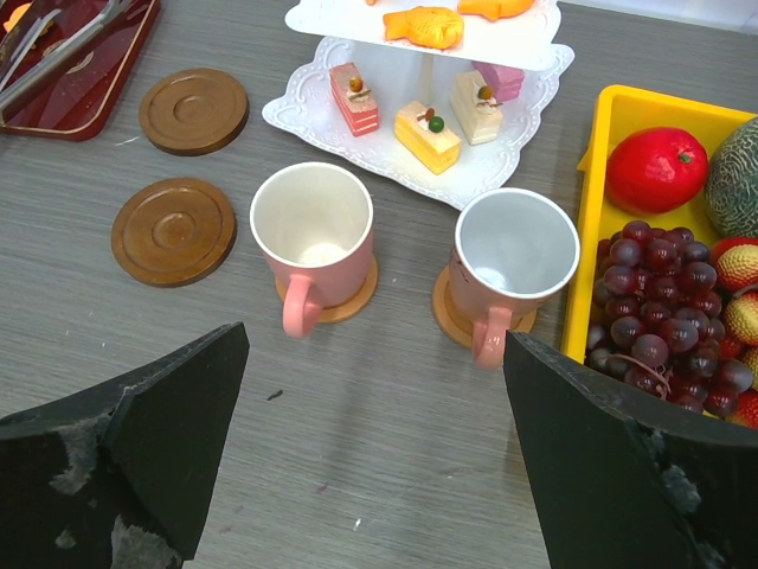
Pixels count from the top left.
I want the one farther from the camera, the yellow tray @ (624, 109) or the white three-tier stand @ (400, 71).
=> the white three-tier stand
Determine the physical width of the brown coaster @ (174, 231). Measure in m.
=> approx. 0.108 m
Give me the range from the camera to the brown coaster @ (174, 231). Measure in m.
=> approx. 0.418 m
